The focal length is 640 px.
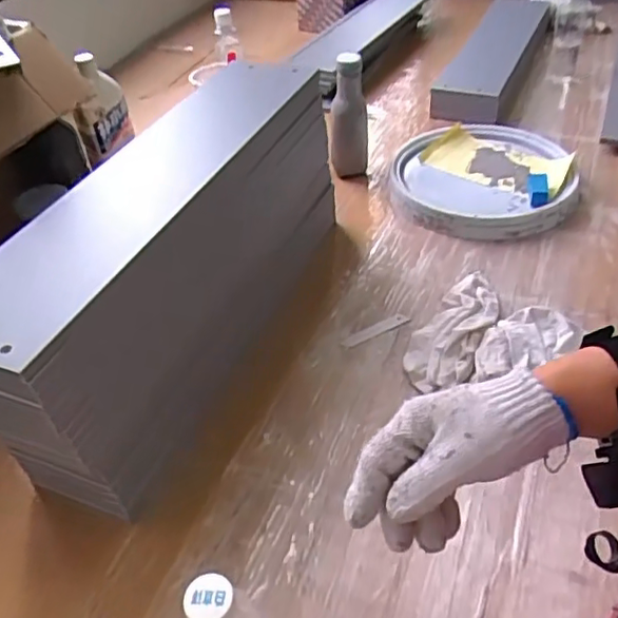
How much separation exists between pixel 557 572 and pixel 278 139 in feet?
1.846

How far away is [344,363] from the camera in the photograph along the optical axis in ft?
2.680

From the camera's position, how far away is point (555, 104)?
148.2 cm

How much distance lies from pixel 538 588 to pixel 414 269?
50.2 centimetres

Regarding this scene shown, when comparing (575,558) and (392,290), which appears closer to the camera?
(575,558)

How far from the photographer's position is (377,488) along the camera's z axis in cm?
41.7

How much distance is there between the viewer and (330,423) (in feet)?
2.476

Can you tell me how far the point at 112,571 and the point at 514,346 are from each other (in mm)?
497

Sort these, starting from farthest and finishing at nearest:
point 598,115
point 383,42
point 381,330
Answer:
point 383,42 > point 598,115 > point 381,330

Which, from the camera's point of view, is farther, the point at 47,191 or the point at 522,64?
the point at 522,64

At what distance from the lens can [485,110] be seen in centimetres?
129.2

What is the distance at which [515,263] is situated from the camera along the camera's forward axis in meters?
0.948

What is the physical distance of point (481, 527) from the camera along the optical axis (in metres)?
0.636

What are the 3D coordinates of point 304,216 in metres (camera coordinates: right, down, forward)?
(-0.007, -0.140, 0.979)

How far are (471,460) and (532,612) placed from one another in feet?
0.883

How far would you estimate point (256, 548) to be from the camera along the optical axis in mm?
630

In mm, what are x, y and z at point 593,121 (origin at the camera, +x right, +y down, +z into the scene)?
(577, -380, 1306)

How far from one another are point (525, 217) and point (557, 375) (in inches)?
25.67

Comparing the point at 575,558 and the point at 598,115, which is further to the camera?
the point at 598,115

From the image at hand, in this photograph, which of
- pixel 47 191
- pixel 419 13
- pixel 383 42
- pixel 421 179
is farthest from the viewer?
pixel 419 13

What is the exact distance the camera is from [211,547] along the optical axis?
62.2 centimetres

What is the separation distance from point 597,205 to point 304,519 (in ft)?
2.442

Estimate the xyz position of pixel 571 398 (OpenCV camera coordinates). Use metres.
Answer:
(0.162, 0.055, 0.398)
